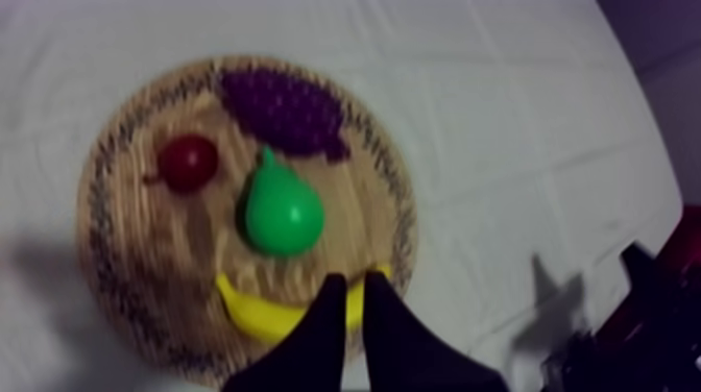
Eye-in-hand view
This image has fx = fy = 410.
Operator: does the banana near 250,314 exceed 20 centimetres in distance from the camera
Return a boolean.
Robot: True
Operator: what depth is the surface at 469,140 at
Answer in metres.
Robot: Approximately 0.501 metres
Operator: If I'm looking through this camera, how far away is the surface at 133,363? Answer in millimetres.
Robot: Approximately 291 millimetres
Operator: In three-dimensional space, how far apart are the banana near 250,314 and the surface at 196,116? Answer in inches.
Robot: Approximately 7.4 inches
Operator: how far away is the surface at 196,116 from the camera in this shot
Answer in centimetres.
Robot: Approximately 35.6 centimetres
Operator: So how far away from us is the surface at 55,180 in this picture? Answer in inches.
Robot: Approximately 11.6 inches
